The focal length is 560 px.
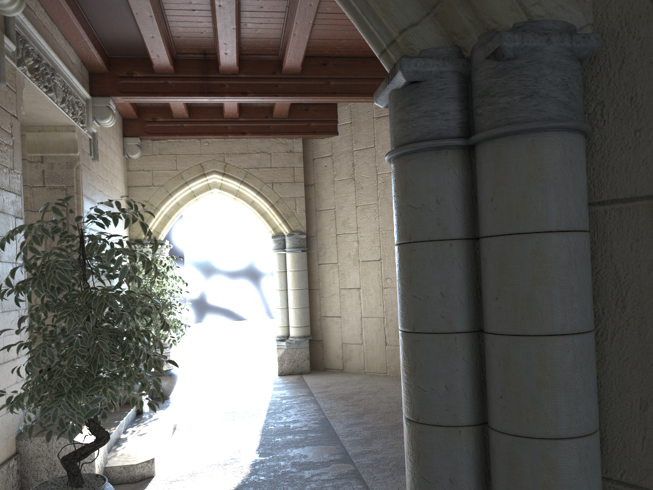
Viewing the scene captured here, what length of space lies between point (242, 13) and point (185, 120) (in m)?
2.46

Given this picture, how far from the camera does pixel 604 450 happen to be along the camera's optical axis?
1.40 metres

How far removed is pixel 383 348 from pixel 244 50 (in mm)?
3595

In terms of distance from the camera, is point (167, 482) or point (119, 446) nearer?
point (167, 482)

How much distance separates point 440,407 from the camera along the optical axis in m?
1.41

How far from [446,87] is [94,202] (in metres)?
4.44

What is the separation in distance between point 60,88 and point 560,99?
3931mm

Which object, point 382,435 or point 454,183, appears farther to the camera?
point 382,435

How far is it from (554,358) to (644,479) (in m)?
0.38

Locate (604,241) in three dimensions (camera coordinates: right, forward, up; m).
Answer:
(0.68, 1.38, 0.07)

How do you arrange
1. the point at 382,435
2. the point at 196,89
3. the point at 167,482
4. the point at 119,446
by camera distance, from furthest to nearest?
the point at 196,89, the point at 382,435, the point at 119,446, the point at 167,482

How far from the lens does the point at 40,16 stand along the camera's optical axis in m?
3.90

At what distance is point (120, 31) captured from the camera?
15.4 ft

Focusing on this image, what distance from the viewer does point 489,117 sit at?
1.33 metres

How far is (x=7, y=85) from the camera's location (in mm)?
3276

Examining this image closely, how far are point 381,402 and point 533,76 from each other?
4.34m

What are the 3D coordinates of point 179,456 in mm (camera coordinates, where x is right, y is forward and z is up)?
(-1024, 3935, -1289)

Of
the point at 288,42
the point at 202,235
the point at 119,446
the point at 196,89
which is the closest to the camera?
the point at 119,446

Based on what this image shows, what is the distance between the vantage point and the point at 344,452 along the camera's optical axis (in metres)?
3.85

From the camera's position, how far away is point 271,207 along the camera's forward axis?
6.99 meters

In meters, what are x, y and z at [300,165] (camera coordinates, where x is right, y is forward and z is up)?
(-0.33, 7.06, 1.32)

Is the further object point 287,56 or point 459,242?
point 287,56

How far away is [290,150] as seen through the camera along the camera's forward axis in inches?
277
